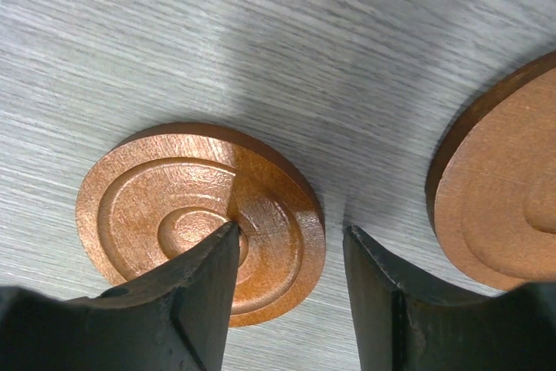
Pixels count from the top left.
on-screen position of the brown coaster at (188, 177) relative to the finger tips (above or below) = Above.
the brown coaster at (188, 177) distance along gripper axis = 0.6 cm.
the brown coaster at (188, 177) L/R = Left.
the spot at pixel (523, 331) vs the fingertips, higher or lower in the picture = Lower.
